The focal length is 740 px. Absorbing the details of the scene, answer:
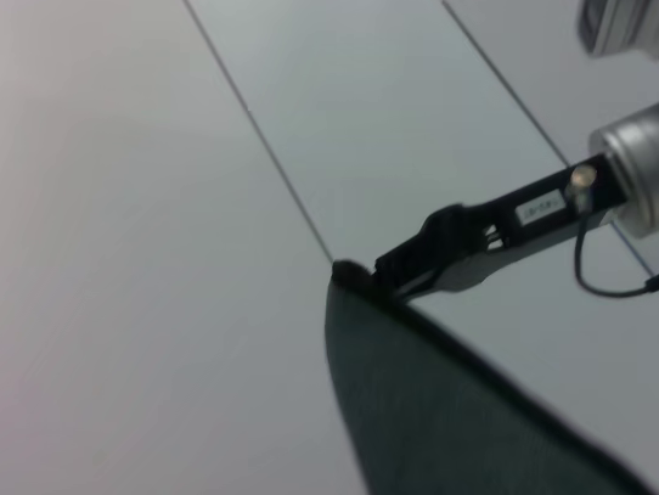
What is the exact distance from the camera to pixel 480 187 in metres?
0.720

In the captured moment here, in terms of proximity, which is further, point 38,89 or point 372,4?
point 372,4

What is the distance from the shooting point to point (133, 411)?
19.29 inches

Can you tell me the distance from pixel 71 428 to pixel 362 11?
0.540m

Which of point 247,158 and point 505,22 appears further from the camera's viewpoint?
point 505,22

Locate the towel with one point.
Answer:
(471,443)

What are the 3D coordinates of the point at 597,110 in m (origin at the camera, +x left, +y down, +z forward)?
(-0.271, -0.139, 0.762)

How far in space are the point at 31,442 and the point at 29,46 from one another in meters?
0.329

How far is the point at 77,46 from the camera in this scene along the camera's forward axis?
24.80 inches

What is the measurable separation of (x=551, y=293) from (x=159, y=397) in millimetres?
373

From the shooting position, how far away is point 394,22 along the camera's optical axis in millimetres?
816

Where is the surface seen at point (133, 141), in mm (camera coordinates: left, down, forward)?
(159, -86, 599)

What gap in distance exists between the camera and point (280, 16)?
756 millimetres

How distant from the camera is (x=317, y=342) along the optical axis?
56.4cm

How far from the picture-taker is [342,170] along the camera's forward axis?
26.31 inches

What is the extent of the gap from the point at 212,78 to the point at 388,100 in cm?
18.0

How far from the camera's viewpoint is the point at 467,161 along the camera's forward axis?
0.733 m
